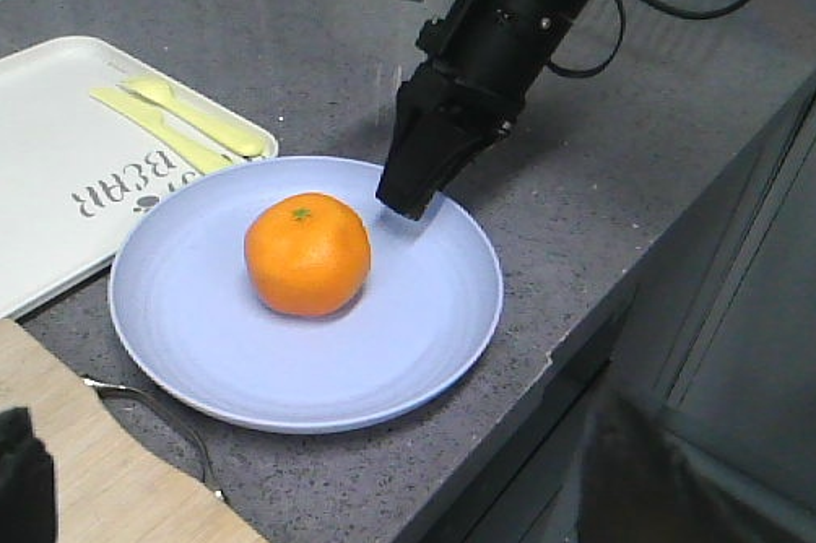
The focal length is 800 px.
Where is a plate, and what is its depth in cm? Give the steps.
Position in the image: (259, 368)
Endpoints: (109, 295), (501, 295)
Apparent span = 501 - 109 = 392 px
Physical span ≈ 22.0 cm
Distance = focal length × physical span / apparent span = 800 × 22.0 / 392 = 44.9 cm
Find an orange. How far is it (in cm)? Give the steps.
Position in the image: (306, 246)
Endpoints: (252, 283), (364, 227)
Apparent span = √((364 - 252)² + (283 - 227)²) = 125 px
Physical span ≈ 7.1 cm
Distance = focal length × physical span / apparent span = 800 × 7.1 / 125 = 45.4 cm
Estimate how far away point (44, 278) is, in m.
0.49
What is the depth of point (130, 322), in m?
0.44
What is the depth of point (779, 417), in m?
1.27
